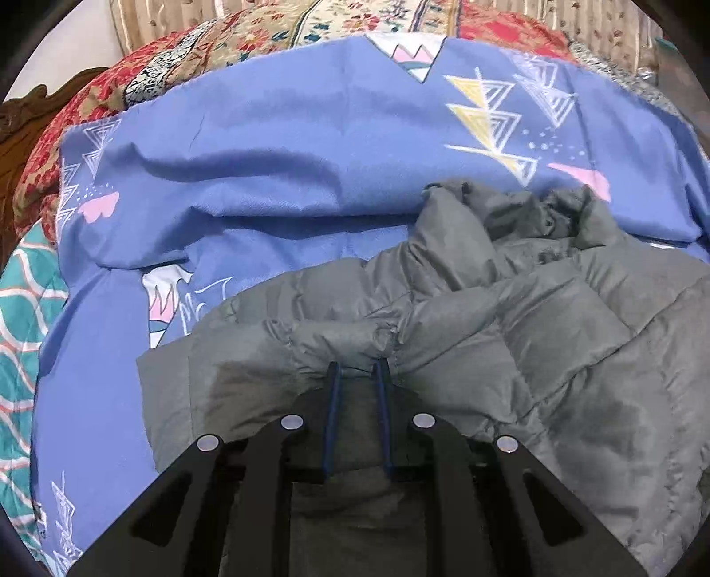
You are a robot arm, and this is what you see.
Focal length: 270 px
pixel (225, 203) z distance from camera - 19.8 centimeters
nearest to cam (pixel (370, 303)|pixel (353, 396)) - pixel (353, 396)
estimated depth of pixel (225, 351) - 13.1 centimeters
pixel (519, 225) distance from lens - 16.1 centimeters
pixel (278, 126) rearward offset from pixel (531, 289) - 7.6 centimeters
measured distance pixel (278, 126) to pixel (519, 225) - 20.7 centimeters
